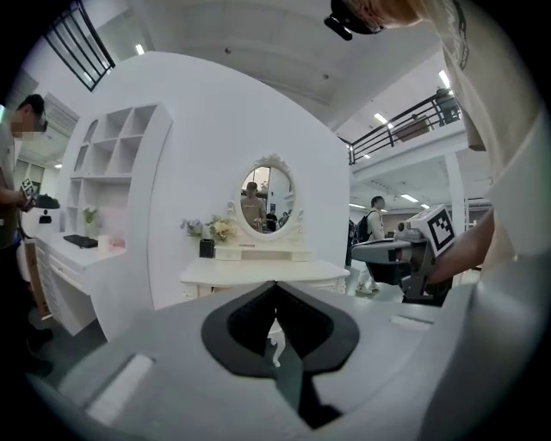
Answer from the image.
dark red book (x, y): not in frame
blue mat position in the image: can't see any blue mat
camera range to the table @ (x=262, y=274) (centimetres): 70.8
